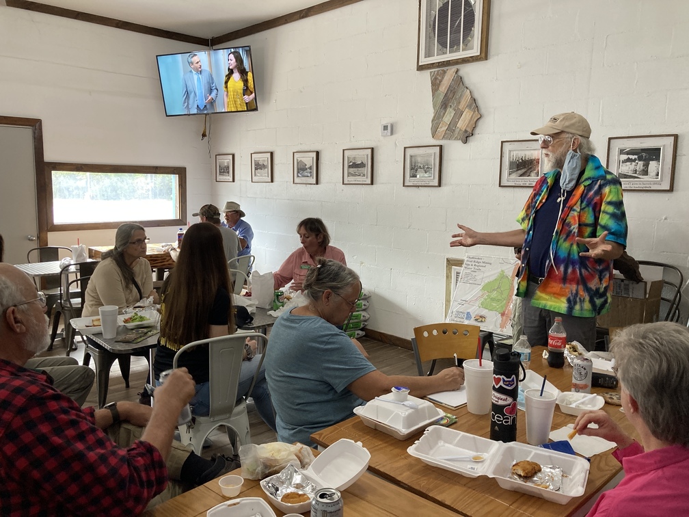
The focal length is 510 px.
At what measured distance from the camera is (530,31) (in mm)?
4035

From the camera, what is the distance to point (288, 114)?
6.34 m

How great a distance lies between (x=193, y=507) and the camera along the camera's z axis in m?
1.23

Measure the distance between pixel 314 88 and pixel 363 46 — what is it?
2.74 feet

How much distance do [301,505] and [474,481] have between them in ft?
1.55

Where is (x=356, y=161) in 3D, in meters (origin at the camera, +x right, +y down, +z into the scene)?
(0.13, -1.04, 5.48)

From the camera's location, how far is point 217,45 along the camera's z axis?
7398 millimetres

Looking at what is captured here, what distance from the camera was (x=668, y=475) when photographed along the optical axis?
103 cm

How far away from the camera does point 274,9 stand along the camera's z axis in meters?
6.11

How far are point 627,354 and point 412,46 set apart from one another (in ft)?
14.3

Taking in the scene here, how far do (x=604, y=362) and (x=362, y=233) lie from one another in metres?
3.53

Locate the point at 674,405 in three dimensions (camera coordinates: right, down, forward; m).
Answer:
(0.67, 0.30, 1.04)

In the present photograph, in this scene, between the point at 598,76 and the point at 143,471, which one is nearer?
the point at 143,471

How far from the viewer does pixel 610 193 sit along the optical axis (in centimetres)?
253

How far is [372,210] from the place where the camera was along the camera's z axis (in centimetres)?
541

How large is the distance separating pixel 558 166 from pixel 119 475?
251 centimetres

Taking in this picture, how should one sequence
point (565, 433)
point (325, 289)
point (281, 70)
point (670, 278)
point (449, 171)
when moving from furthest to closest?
point (281, 70) > point (449, 171) > point (670, 278) > point (325, 289) > point (565, 433)

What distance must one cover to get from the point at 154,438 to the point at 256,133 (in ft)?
19.4

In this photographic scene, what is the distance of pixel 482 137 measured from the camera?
440 centimetres

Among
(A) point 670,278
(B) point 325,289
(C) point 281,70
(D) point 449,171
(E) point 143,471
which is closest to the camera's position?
(E) point 143,471

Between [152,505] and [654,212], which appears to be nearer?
[152,505]

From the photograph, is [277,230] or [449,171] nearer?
[449,171]

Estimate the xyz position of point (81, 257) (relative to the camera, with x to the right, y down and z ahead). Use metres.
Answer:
(-2.65, -0.01, 5.16)
